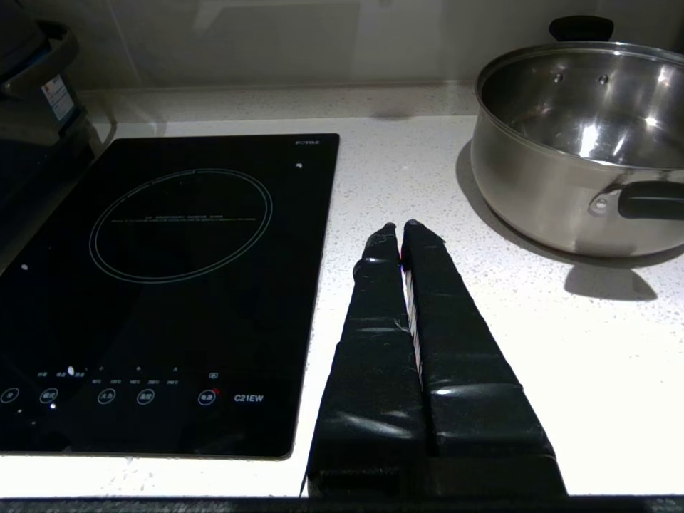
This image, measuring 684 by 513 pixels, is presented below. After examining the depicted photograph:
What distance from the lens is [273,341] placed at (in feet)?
1.229

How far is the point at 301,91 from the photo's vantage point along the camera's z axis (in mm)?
643

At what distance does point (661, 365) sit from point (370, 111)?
18.27 inches

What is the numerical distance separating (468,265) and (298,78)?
0.373 metres

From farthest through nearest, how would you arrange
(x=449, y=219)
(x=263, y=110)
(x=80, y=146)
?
1. (x=263, y=110)
2. (x=80, y=146)
3. (x=449, y=219)

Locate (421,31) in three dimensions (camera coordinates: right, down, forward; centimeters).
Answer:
(10.0, -28.3, 57.4)

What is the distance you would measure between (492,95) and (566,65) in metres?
0.108

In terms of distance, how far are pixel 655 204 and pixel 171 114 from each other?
60.7 centimetres

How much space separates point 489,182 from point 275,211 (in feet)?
0.731

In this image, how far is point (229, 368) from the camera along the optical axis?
1.178ft

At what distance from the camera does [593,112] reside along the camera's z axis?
0.502m

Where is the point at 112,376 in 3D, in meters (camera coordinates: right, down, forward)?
(-0.176, 0.093, 0.363)

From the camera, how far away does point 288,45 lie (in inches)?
23.85

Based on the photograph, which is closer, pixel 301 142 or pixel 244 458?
pixel 244 458

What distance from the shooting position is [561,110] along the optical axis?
1.675ft

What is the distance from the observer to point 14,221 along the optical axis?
19.09 inches

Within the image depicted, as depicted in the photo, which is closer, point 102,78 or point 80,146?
point 80,146

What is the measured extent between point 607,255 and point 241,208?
1.197ft

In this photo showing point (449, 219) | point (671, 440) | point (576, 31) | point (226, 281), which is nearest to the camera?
point (671, 440)

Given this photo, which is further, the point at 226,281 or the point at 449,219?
the point at 449,219

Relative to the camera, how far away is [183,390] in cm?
34.9

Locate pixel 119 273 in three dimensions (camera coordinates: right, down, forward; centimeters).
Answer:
(-21.0, 1.7, 44.8)

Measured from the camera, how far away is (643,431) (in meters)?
0.301
